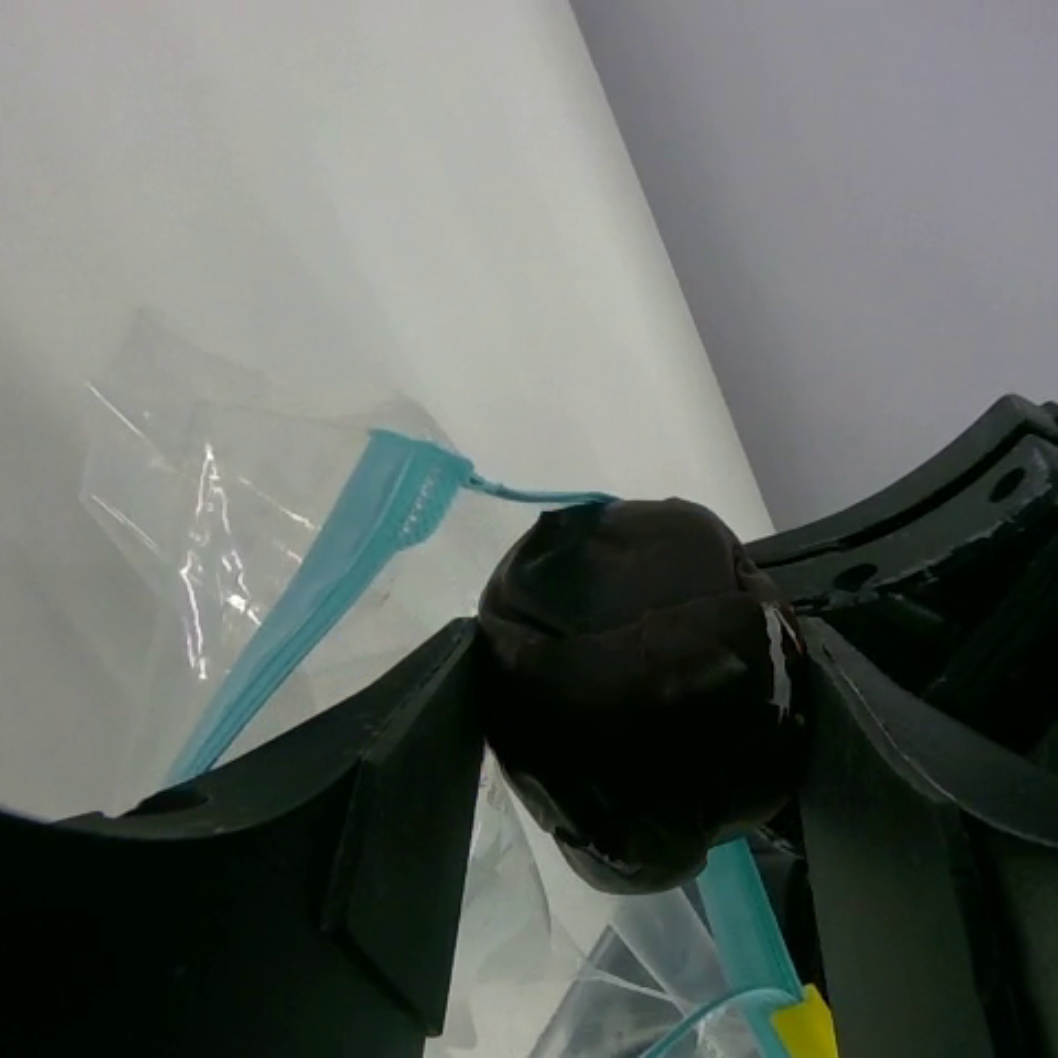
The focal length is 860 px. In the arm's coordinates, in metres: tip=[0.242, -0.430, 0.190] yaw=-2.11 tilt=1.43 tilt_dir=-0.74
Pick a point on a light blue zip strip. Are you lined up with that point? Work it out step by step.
Light blue zip strip: at (748, 937)
Spot straight below the gripper: (139, 754)
Error right in the picture ≈ 0.042 m
Error up in the picture ≈ -0.046 m
Picture right, in the arm's axes = (cos(yaw), sin(yaw)) = (cos(-2.11), sin(-2.11)) = (-0.513, -0.858)
Picture up, in the arm's axes = (-sin(yaw), cos(yaw)) = (0.858, -0.513)
Move = error right × picture right + error up × picture up = 0.042 × (-0.513, -0.858) + (-0.046) × (0.858, -0.513) = (-0.061, -0.012) m
New position = tip + move = (0.242, -0.430) + (-0.061, -0.012) = (0.181, -0.442) m
Length of the move = √((-0.061)² + (-0.012)²) = 0.062 m
Lined up (within 0.02 m)? 0.062 ≥ 0.02, so no
